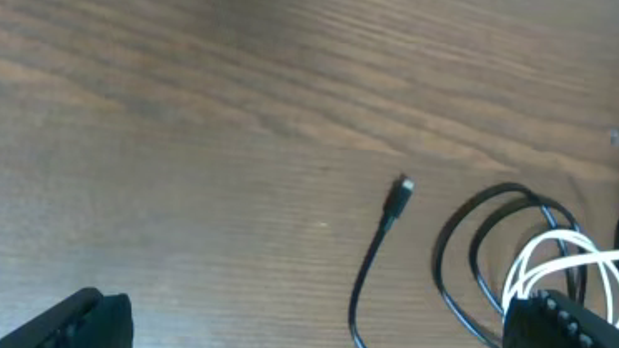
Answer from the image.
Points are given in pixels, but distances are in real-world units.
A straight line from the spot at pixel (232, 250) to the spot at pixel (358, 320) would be four inches long.
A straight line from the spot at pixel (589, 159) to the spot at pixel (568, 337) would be sixteen inches long.
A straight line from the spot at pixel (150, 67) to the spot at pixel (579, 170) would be thirteen inches long.
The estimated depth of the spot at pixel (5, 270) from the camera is eleven inches.
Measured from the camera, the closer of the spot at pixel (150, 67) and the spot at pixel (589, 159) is the spot at pixel (150, 67).
